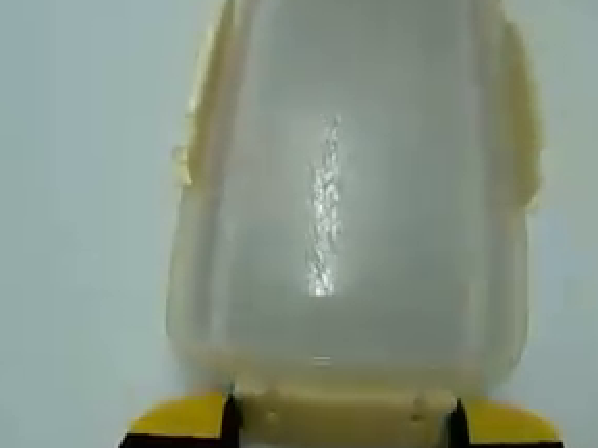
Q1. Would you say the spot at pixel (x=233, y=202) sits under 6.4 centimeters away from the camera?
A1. No.

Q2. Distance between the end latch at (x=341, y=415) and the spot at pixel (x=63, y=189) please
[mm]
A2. approx 125 millimeters

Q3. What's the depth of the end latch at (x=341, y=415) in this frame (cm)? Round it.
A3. That's 11 centimeters.

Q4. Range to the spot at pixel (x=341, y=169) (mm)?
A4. 138 millimeters, roughly.

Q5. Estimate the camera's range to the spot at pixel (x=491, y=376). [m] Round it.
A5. Roughly 0.12 meters from the viewpoint.

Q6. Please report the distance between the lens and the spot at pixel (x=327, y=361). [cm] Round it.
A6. The depth is 13 centimeters.

